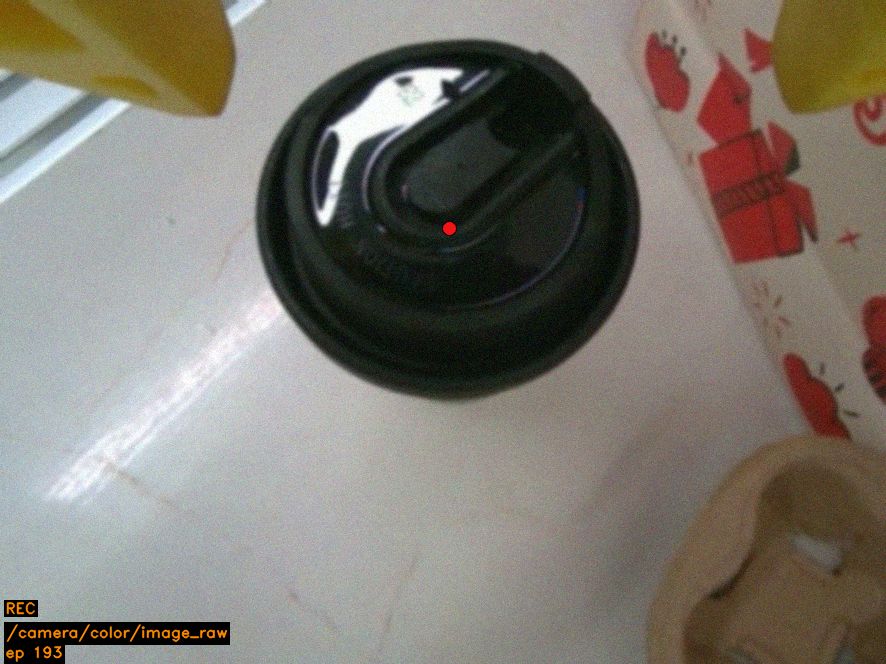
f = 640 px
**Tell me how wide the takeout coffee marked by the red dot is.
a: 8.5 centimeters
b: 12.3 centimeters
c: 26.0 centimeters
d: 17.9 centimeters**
a

